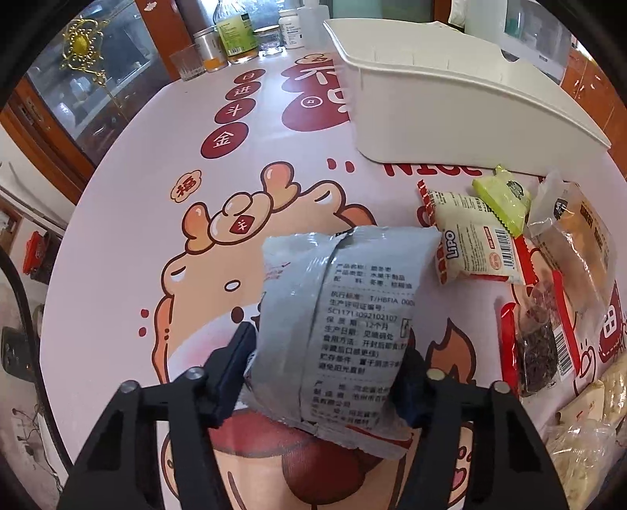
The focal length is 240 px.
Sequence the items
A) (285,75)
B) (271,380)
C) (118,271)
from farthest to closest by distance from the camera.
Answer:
(285,75), (118,271), (271,380)

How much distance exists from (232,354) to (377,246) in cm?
7.0

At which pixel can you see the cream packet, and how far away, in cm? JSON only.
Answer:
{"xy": [472, 243], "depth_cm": 12.1}

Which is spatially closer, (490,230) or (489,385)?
(489,385)

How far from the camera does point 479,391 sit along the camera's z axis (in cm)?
6.2

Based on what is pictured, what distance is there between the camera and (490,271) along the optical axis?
0.377 feet

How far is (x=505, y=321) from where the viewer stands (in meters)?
0.10

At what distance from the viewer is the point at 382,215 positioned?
0.506ft

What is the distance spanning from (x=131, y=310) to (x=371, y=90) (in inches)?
9.04

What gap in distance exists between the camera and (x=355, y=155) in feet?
0.59

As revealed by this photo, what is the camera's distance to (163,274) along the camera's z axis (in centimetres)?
16.0

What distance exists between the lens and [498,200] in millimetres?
121

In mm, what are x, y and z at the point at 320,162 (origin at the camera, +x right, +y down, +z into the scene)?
(7, -84, 182)

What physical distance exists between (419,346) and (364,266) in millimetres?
67

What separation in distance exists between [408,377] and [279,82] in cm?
36.7

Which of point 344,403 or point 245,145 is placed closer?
point 344,403

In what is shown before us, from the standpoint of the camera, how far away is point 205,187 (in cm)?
19.1

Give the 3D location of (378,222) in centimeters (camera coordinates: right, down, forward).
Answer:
(4.4, -2.8, 15.3)
